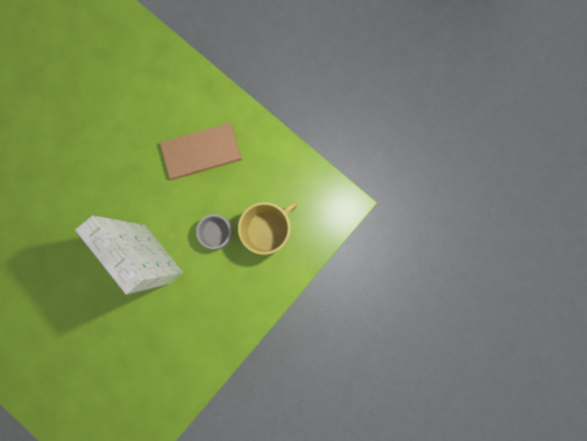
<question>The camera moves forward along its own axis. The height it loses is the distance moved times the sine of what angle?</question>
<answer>85°</answer>
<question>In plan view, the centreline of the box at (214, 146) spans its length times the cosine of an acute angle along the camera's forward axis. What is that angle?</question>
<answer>74°</answer>
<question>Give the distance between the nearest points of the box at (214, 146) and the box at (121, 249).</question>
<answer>4.5 in</answer>
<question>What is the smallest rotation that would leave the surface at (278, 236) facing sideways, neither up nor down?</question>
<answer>90°</answer>
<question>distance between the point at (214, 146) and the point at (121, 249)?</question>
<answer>12.2 in</answer>
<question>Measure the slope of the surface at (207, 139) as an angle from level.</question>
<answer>0°</answer>
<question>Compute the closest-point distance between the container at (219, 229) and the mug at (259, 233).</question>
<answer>0.9 in</answer>
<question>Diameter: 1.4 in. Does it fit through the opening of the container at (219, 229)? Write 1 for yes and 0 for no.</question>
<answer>1</answer>
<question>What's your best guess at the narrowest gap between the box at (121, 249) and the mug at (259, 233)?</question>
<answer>6.0 in</answer>
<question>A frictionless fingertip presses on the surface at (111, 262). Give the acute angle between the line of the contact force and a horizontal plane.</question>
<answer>90°</answer>
